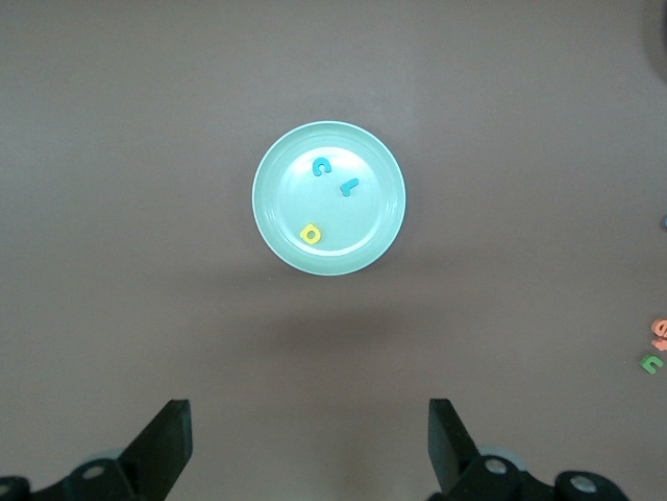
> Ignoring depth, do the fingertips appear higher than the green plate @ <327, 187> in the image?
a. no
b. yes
a
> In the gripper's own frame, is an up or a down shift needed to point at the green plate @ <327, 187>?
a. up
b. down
a
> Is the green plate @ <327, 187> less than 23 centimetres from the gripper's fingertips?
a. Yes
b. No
b
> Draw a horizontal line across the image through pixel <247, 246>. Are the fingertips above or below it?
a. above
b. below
b
